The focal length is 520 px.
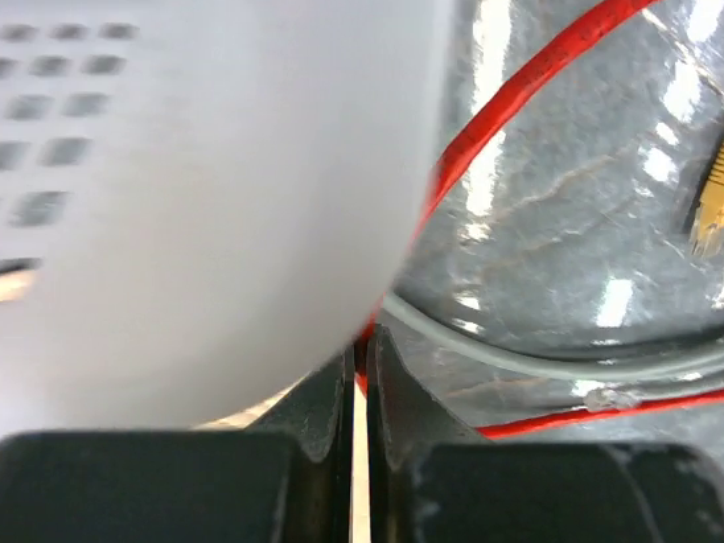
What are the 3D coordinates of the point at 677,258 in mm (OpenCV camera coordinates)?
(123, -5, 200)

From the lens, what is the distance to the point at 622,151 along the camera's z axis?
0.17 m

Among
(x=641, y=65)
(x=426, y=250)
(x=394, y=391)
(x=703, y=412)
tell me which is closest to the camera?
(x=394, y=391)

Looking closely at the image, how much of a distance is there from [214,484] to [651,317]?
22.8 cm

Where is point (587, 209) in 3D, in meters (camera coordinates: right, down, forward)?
(0.080, -0.022, 0.182)

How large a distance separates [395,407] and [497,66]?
108 millimetres

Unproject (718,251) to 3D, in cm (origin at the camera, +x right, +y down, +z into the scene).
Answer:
(14.0, -0.8, 20.0)

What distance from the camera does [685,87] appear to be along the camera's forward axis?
0.16m

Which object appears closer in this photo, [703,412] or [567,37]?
[567,37]

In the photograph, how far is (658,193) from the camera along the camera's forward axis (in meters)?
0.18

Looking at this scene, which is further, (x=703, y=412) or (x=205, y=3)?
(x=703, y=412)

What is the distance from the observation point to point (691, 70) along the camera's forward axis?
15.6cm

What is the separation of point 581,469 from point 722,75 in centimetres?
17.5

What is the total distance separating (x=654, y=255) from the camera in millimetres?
197

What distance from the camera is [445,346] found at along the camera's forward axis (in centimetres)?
20.8

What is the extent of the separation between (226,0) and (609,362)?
0.687ft

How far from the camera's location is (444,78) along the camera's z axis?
0.15m

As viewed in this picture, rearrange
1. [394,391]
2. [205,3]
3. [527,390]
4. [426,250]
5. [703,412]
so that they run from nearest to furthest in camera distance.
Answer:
[394,391] < [205,3] < [426,250] < [527,390] < [703,412]

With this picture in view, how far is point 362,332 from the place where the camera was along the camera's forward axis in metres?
0.14

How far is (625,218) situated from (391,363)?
0.12m

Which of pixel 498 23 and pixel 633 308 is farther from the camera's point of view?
pixel 633 308

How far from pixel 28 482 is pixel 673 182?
0.20 m

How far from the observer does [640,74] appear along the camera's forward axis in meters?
0.15
